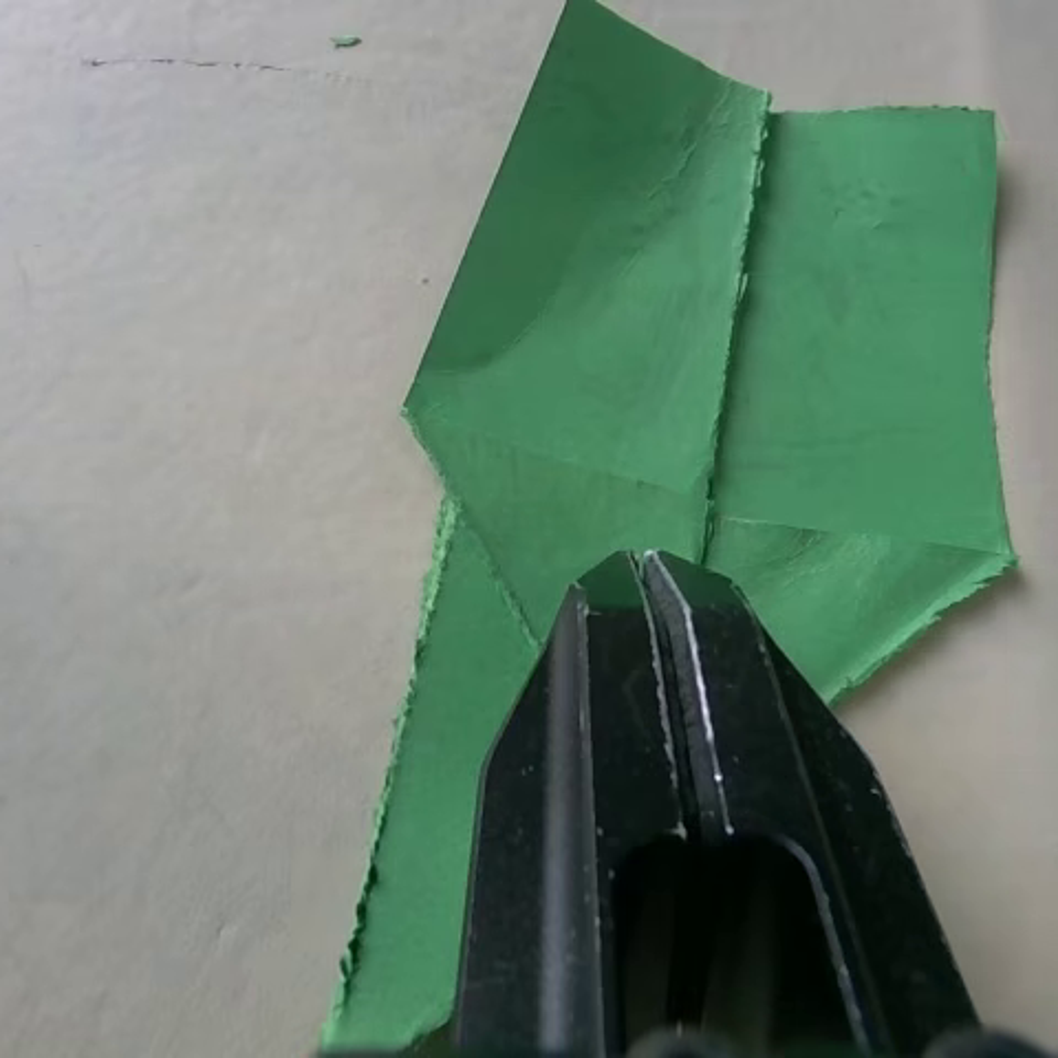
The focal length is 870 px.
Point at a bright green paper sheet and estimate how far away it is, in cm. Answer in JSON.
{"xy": [708, 351], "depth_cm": 12.1}
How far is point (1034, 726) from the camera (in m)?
0.10
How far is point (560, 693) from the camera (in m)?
0.07
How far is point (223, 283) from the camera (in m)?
0.13
